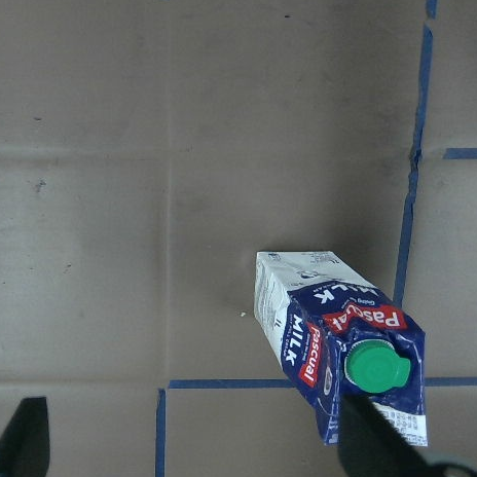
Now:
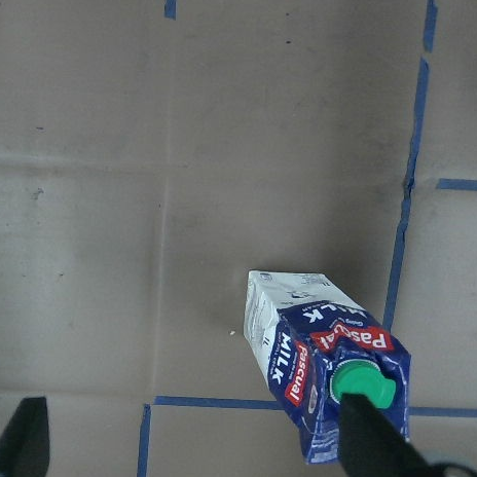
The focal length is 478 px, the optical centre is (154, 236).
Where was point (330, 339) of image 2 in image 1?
[343, 320]
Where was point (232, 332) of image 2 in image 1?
[243, 314]
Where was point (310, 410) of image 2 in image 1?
[326, 392]
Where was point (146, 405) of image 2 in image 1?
[161, 389]
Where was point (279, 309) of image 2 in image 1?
[289, 291]
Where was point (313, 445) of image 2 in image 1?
[330, 426]
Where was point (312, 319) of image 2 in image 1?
[323, 300]
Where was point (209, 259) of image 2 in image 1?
[216, 242]
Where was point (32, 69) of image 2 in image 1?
[26, 59]
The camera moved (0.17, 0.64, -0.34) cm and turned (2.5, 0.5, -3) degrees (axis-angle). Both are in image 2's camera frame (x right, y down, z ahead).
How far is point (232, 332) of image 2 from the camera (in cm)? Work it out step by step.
Match in image 1: (243, 314)
Lens distortion: small
Corrected for the turn = (243, 314) rotated by (-2.5, -0.5, 3) degrees = (235, 340)
Parallax in y = 340 - 332 = 8 px, too small to triangulate
Estimated depth ~ 47.5 cm
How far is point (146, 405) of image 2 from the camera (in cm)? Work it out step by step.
Match in image 1: (161, 389)
Lens distortion: small
Corrected for the turn = (161, 389) rotated by (-2.5, -0.5, 3) degrees = (148, 412)
Parallax in y = 412 - 405 = 7 px, too small to triangulate
Estimated depth ~ 48.8 cm
